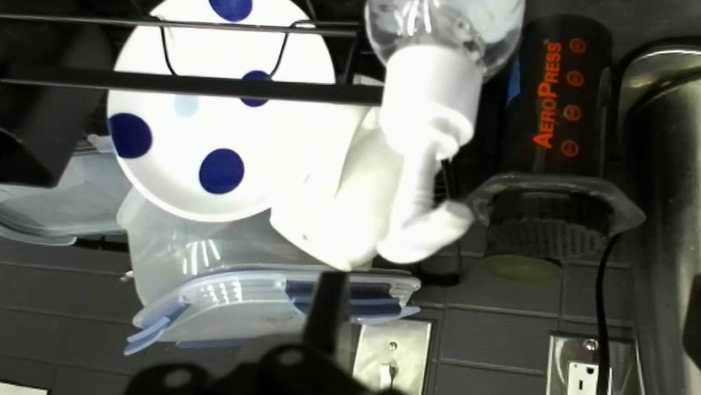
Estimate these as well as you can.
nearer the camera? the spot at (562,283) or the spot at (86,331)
the spot at (562,283)
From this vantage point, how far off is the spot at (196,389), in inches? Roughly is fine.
4 inches
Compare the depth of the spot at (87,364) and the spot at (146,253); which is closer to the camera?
the spot at (146,253)
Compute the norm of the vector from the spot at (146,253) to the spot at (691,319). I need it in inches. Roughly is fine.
15 inches
